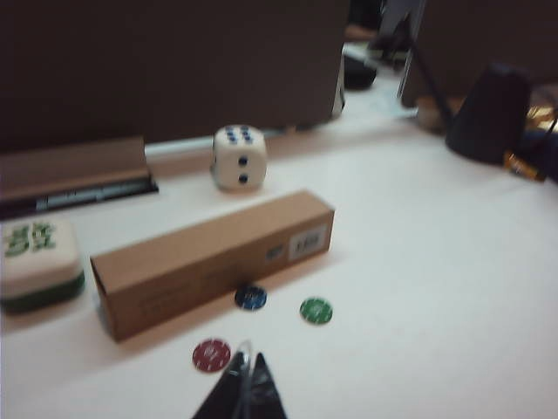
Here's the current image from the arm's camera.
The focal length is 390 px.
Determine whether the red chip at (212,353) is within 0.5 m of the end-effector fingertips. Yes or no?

yes

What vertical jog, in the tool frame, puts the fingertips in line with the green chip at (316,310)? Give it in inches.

down by 9.8 in

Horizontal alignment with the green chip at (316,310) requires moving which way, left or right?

right

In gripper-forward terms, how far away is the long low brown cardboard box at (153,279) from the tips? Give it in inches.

10.0 in

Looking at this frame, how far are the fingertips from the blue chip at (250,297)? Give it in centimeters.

38.6 cm

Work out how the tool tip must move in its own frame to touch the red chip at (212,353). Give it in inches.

left by 2.7 in, down by 9.7 in and forward by 8.7 in

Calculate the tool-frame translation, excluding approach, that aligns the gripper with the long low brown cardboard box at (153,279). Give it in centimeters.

left by 12.8 cm and down by 17.7 cm

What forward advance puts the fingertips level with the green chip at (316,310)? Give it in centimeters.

28.7 cm

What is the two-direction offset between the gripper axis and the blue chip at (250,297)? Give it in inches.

left by 1.4 in and down by 9.5 in

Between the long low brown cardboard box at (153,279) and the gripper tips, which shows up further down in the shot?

the gripper tips

